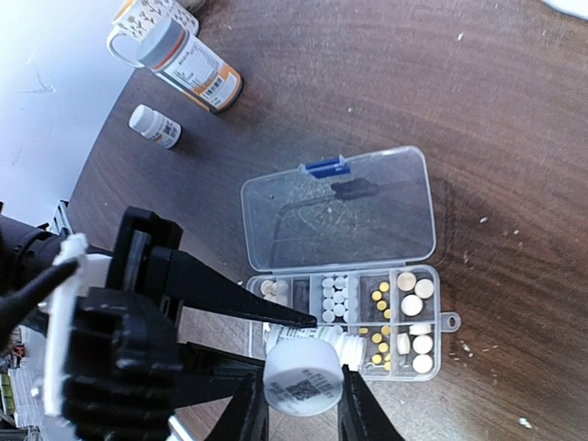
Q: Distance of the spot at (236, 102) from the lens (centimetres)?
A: The spot at (236, 102) sits about 31 centimetres away.
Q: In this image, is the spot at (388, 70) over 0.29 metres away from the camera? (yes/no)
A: no
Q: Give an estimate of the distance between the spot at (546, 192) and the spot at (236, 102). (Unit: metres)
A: Approximately 0.29 metres.
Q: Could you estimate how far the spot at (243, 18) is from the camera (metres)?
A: Somewhere near 0.36 metres.
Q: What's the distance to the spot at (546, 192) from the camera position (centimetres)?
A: About 15 centimetres.
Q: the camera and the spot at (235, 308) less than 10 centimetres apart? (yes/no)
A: no
